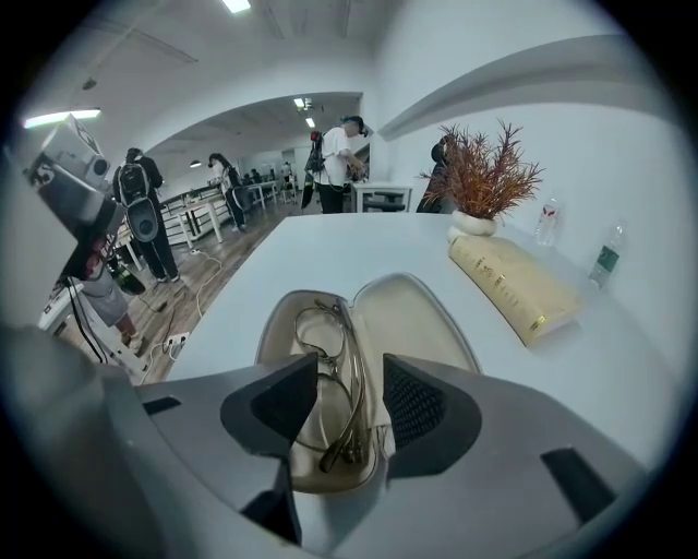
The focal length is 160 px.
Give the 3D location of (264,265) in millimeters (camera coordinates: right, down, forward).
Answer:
(-164, -23, 298)

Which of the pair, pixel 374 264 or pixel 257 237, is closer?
pixel 374 264

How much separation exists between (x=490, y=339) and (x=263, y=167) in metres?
5.79

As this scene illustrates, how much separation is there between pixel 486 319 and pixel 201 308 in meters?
1.87

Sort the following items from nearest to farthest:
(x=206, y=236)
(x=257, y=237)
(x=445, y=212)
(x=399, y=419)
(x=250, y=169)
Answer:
1. (x=399, y=419)
2. (x=445, y=212)
3. (x=257, y=237)
4. (x=206, y=236)
5. (x=250, y=169)

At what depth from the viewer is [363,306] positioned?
17.5 cm

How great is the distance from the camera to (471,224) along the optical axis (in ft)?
0.95

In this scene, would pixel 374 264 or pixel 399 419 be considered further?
pixel 374 264

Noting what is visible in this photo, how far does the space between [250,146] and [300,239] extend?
549.7 centimetres

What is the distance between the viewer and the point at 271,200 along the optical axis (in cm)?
460.5

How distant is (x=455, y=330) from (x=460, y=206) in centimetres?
32.5

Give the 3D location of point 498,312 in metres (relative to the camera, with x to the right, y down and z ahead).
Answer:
(0.207, 0.048, 0.181)

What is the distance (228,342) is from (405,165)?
2085 millimetres

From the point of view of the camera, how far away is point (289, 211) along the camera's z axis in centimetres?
388.0

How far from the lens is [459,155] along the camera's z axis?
228mm

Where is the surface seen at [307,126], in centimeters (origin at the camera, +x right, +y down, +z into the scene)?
(-118.0, -420.0, 353.5)

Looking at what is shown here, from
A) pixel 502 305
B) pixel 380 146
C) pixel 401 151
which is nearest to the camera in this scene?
pixel 502 305

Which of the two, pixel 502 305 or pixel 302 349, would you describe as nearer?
pixel 302 349

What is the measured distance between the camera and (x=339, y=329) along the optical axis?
164 millimetres

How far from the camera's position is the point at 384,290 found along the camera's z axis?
17.6 centimetres

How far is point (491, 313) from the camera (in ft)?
0.60

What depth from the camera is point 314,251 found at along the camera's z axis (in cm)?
33.8

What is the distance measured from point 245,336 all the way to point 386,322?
0.521 ft
